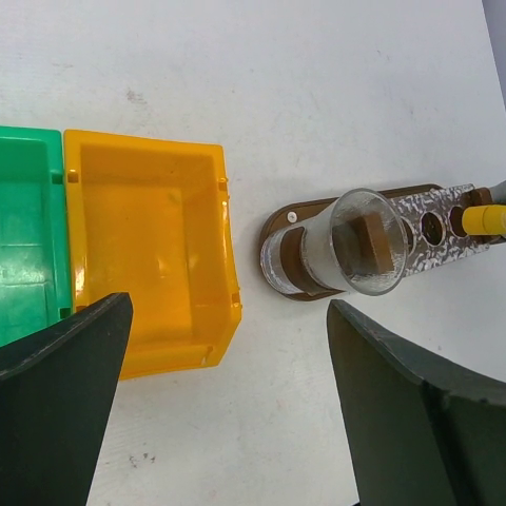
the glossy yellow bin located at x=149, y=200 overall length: 0.18 meters
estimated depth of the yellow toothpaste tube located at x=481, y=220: 0.41 meters
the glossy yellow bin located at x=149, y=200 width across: 0.12 meters
